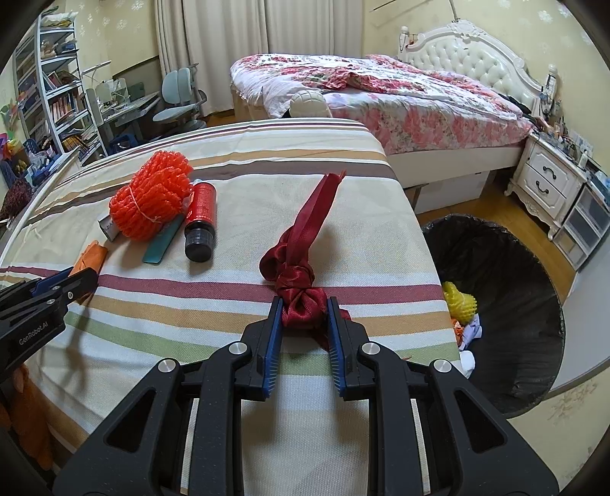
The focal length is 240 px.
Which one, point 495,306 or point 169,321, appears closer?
point 169,321

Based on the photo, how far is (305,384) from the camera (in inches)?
3.91

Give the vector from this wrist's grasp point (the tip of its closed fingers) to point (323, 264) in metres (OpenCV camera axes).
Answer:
(0.010, -0.025, 0.019)

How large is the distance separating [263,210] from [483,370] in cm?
33.0

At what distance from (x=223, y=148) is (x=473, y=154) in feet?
3.680

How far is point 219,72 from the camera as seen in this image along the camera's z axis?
194.1 centimetres

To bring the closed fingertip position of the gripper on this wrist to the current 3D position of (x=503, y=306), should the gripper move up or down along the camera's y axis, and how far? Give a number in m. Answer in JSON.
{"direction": "down", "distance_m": 0.056}

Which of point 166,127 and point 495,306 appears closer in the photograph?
point 495,306

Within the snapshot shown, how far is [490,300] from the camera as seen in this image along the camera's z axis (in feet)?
0.926

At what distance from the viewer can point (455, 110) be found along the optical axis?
0.656 m

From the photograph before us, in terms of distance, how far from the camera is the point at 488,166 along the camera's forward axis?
972 millimetres

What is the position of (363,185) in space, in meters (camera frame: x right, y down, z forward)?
(0.052, -0.056, 0.205)

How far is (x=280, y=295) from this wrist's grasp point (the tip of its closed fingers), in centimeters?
2.2

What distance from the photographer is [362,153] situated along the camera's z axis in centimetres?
25.1

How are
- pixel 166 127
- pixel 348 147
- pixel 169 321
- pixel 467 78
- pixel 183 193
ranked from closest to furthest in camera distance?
pixel 169 321
pixel 183 193
pixel 348 147
pixel 467 78
pixel 166 127

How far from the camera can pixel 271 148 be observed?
0.260 m

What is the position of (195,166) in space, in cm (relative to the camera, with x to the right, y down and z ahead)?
(-13.1, -9.4, 24.5)

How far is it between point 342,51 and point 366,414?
129.80 inches

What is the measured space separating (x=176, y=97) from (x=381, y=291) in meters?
2.577

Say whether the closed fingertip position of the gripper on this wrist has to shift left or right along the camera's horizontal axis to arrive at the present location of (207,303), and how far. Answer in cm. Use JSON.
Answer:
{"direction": "left", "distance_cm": 5.9}

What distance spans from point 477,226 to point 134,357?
1.309ft

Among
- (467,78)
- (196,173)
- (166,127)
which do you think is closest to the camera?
(196,173)

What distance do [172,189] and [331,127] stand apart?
0.822 feet

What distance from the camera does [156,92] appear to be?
1715 mm

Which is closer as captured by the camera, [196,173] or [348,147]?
[196,173]

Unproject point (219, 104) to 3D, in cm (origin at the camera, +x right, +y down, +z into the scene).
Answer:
(-100.2, -164.8, 224.4)

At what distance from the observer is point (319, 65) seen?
103.6cm
